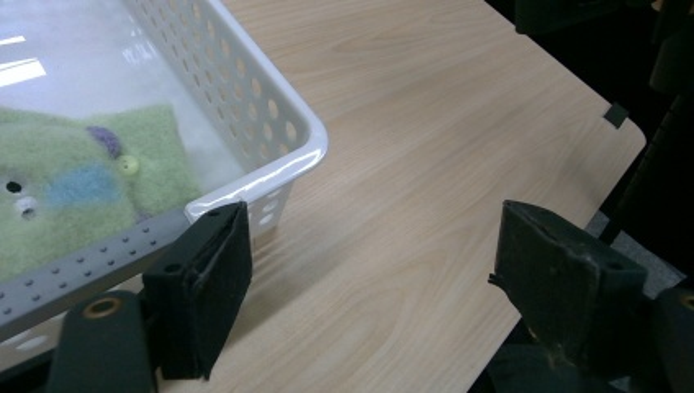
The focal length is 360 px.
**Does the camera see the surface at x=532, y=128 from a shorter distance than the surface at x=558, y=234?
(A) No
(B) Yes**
(A)

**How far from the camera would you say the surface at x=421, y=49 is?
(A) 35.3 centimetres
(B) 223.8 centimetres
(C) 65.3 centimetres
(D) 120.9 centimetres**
(A)

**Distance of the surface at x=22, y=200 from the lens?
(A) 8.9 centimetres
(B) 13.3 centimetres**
(B)

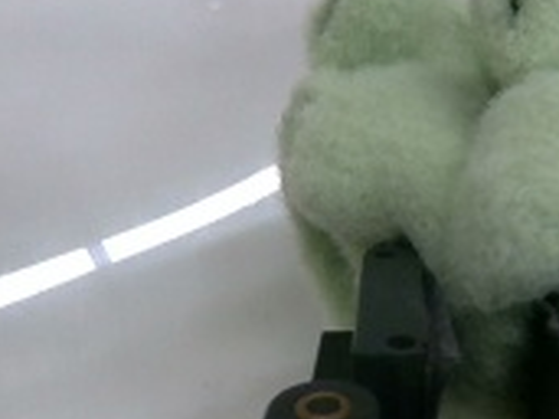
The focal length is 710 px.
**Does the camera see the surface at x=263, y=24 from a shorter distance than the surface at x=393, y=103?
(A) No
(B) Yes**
(A)

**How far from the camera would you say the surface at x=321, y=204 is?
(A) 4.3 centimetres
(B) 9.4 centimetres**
(B)

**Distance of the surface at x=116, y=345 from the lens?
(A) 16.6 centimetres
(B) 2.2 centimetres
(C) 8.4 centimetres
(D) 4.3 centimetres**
(A)

